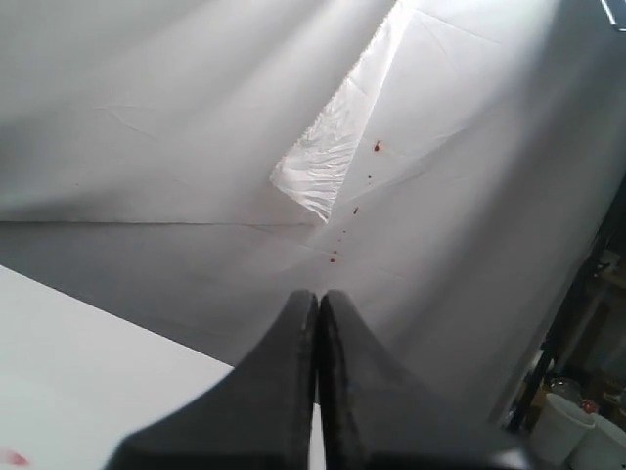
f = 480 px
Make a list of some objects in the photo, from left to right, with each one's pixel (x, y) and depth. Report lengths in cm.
white plastic sheet: [313, 173], 92.0 cm
white plastic sheet: [488, 161], 100.2 cm
white bucket: [560, 425], 264.8 cm

